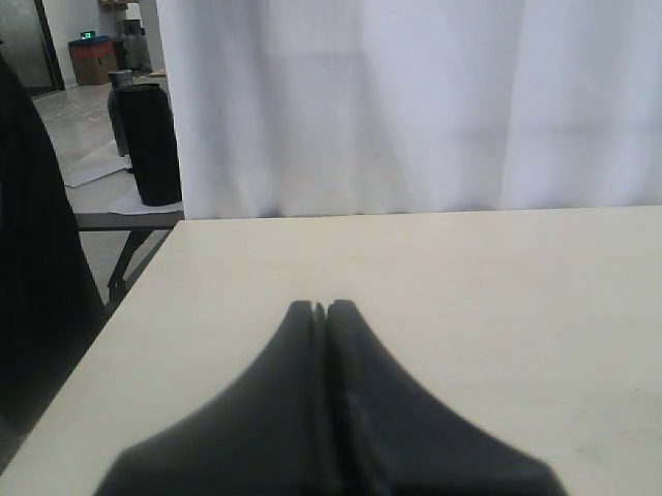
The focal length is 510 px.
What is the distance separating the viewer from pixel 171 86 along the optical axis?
596mm

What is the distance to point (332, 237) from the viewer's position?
63.6cm

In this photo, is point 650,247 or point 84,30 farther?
point 84,30

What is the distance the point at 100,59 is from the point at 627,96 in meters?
3.71

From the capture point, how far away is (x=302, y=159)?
648 millimetres

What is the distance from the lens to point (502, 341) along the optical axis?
443 millimetres

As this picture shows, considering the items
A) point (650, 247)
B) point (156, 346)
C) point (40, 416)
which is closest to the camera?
point (40, 416)

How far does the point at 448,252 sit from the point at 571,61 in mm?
262

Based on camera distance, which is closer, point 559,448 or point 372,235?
point 559,448

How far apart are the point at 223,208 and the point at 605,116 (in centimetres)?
49.1

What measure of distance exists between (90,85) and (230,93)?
12.171 ft

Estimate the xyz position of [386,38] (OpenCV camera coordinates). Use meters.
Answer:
(0.065, -0.210, 0.578)

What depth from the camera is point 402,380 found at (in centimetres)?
8.1

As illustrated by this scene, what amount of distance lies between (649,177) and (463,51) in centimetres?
30.0

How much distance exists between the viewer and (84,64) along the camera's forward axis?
3.61 metres

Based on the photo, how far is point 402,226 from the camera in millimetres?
652

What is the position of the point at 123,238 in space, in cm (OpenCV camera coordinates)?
(-36.3, 2.4, 90.4)

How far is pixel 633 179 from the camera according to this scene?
0.66 m

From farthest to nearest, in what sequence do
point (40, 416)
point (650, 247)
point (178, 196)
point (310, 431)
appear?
point (178, 196), point (650, 247), point (40, 416), point (310, 431)

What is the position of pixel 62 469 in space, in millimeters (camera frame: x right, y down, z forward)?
(-180, 165, 347)

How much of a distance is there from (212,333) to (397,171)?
317mm

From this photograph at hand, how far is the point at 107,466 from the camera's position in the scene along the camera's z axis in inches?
13.69

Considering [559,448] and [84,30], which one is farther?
[84,30]
